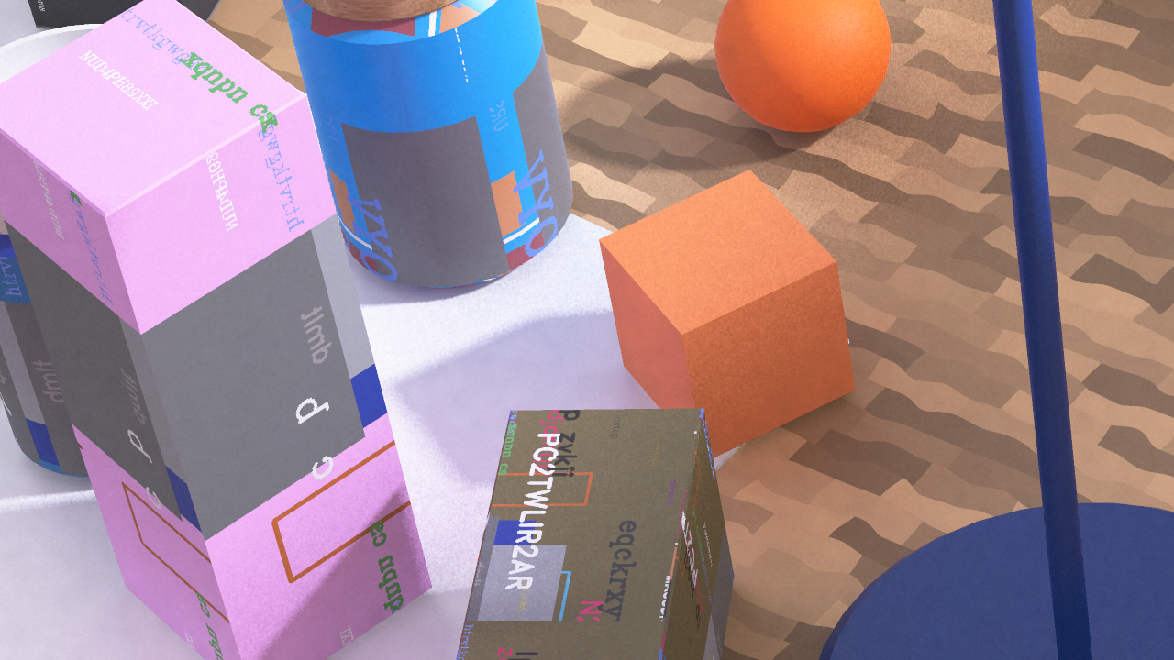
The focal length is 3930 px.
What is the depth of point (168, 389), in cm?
110.2
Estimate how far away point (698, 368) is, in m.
1.21
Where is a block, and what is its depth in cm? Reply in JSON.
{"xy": [729, 311], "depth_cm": 120.6}
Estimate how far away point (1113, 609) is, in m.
1.14
